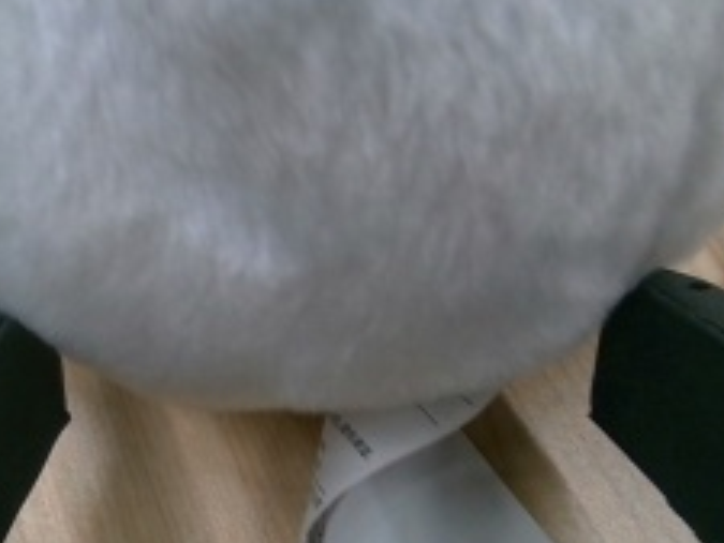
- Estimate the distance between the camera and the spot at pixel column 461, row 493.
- I'd estimate 111 mm.
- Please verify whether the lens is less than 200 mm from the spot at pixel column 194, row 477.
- yes
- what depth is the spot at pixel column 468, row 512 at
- Maybe 110 mm.
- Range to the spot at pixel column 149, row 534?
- It's about 105 mm away.
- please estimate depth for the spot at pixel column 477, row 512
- It's 110 mm away.
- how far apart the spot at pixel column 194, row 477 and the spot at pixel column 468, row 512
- I get 43 mm.
